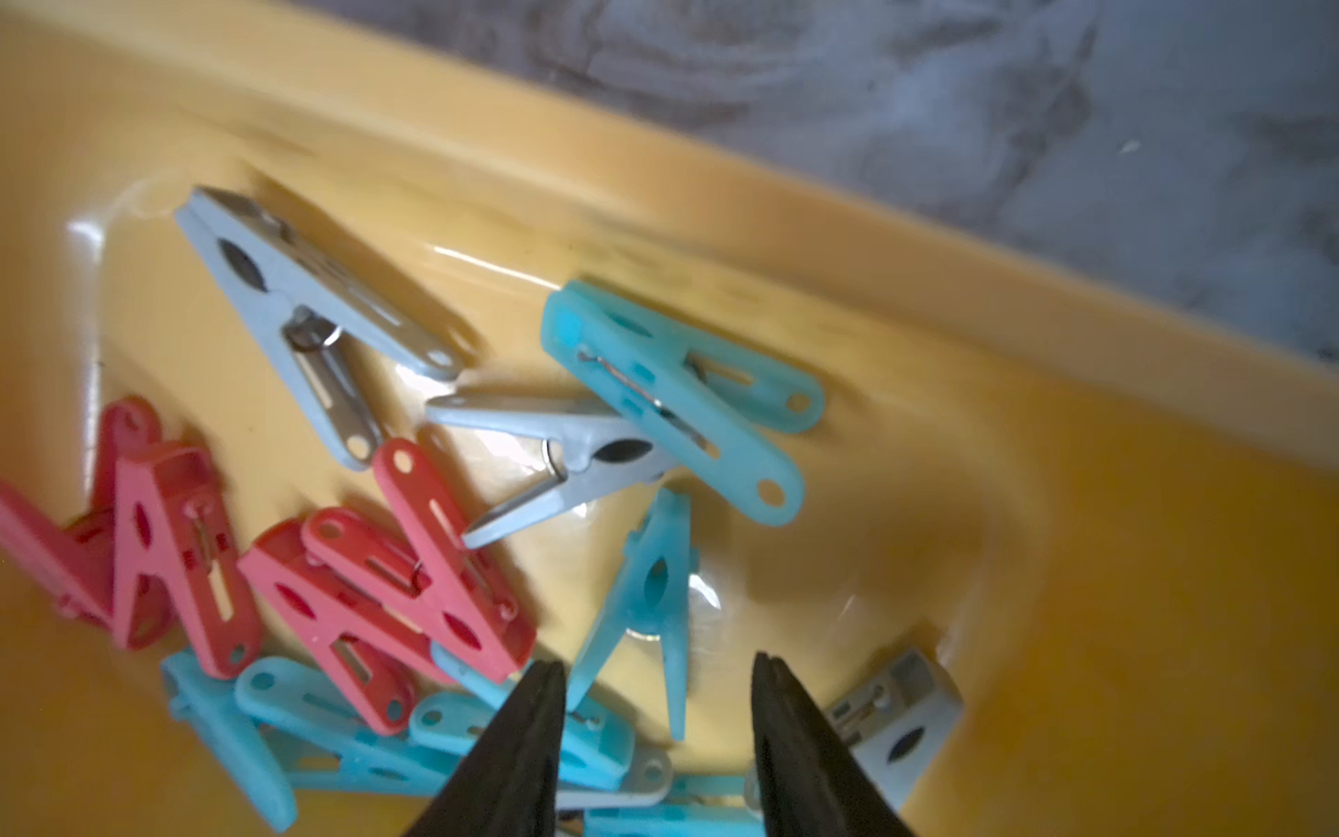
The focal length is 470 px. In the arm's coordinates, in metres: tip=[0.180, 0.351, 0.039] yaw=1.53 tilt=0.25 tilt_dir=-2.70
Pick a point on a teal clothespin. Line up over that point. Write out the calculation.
Teal clothespin: pixel (649, 594)
Going straight down, the gripper lands at: (669, 644)
Error right in the image: about -0.003 m
Error up in the image: about 0.012 m
Image right, in the arm's axes = (cos(yaw), sin(yaw)) = (cos(1.53), sin(1.53)) = (0.041, 0.999)
Image up, in the arm's axes = (-sin(yaw), cos(yaw)) = (-0.999, 0.041)
Move = error right * image right + error up * image up = -0.003 * (0.041, 0.999) + 0.012 * (-0.999, 0.041) = (-0.012, -0.003) m
Goal = tip + move = (0.180, 0.351) + (-0.012, -0.003) = (0.168, 0.348) m
Length of the move = sqrt((-0.012)^2 + (-0.003)^2) = 0.012 m
Already lined up (within 0.02 m)? 0.012 < 0.02, so yes
